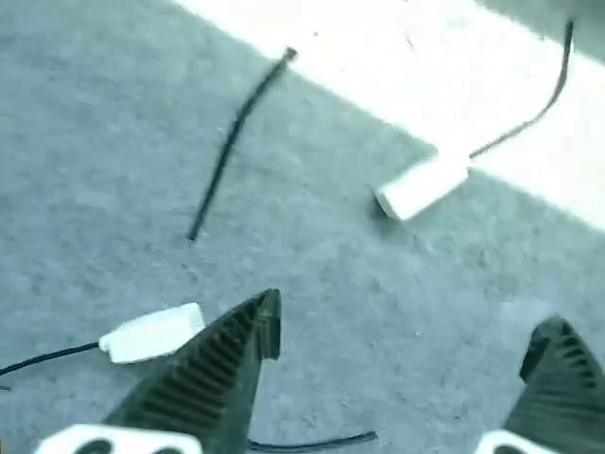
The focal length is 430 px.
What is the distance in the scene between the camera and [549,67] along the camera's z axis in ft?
0.920

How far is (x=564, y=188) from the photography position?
0.279 metres

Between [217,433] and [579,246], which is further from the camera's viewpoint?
[579,246]

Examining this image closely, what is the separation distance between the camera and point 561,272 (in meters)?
0.279

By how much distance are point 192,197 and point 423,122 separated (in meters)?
0.155

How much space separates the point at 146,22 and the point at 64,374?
0.226 metres

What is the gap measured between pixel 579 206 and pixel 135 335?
0.942 feet

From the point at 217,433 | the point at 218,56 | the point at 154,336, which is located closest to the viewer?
the point at 217,433

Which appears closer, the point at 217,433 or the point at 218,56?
the point at 217,433

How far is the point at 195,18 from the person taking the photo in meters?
0.271

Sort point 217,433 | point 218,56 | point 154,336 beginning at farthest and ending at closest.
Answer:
point 218,56
point 154,336
point 217,433

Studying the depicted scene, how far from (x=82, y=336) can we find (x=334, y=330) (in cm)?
15.7

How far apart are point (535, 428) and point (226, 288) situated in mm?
214

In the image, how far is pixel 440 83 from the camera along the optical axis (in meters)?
0.277

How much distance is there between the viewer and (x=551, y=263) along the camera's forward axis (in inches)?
10.96

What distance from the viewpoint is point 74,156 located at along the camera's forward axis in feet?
0.872

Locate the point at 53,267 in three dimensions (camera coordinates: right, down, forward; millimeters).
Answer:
(-161, 25, 266)

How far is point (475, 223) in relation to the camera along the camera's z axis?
0.276 m

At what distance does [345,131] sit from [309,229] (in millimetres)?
66

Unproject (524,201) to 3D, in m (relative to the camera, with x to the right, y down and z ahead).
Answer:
(0.137, -0.017, 0.278)

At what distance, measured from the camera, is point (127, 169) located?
26.7cm

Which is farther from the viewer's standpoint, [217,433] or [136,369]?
[136,369]

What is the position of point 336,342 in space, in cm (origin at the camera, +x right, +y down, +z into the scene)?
(1.4, 7.4, 27.2)
